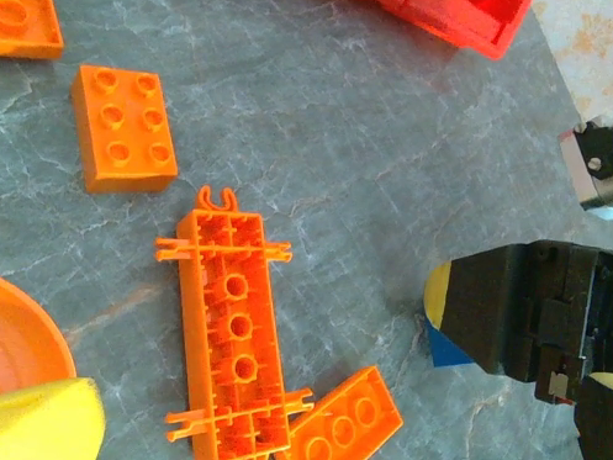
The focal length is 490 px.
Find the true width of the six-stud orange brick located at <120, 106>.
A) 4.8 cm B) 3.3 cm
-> B) 3.3 cm
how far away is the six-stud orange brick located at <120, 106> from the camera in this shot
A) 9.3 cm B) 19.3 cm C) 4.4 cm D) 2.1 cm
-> B) 19.3 cm
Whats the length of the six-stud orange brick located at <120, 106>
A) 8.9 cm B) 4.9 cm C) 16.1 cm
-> B) 4.9 cm
